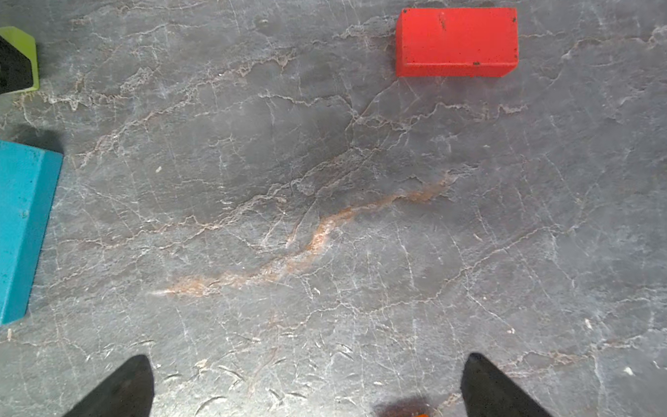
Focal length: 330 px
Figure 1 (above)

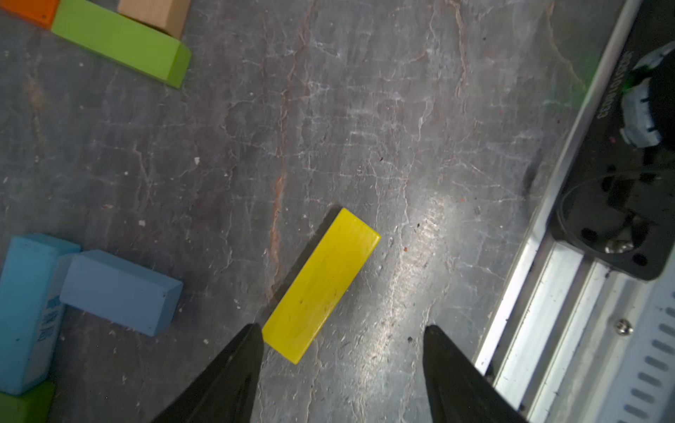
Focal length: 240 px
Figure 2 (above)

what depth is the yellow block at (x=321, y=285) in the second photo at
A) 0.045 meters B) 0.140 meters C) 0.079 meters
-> B) 0.140 meters
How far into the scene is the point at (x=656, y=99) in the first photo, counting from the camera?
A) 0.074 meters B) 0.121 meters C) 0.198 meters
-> C) 0.198 meters
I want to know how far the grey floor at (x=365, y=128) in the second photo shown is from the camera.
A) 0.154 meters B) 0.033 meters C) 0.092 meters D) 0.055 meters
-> A) 0.154 meters
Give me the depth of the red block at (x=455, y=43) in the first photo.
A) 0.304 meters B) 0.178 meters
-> B) 0.178 meters
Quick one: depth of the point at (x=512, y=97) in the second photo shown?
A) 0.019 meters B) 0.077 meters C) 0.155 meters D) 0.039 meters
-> C) 0.155 meters
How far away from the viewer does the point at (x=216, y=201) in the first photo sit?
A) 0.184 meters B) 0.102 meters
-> A) 0.184 meters
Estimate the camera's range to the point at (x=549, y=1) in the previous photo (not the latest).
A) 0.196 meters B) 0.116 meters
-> A) 0.196 meters
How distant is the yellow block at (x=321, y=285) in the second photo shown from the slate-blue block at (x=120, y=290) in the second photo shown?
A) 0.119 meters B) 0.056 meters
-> A) 0.119 meters
